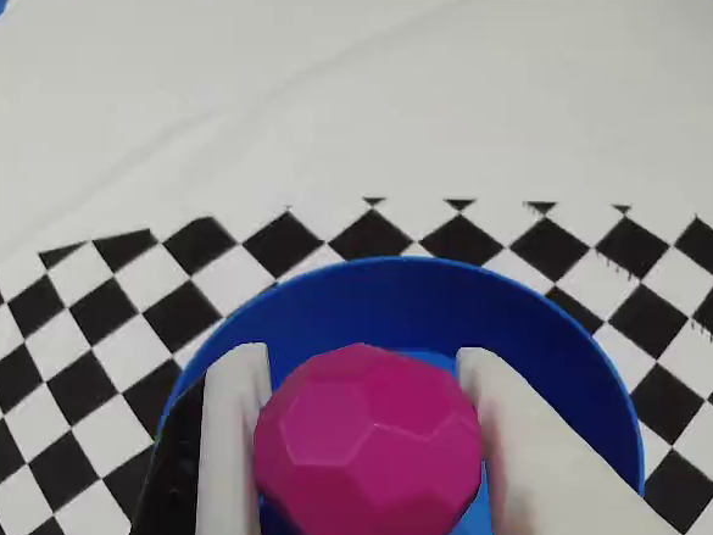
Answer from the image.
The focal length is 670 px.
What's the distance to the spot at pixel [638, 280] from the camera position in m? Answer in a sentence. In camera coordinates, the spot at pixel [638, 280] has a depth of 0.193 meters.
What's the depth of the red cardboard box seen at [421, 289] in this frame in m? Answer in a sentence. The camera can't see the red cardboard box from here.
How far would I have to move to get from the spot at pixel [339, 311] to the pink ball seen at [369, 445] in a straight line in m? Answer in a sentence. The pink ball seen at [369, 445] lies at a distance from the spot at pixel [339, 311] of about 0.086 meters.
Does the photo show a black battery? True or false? False
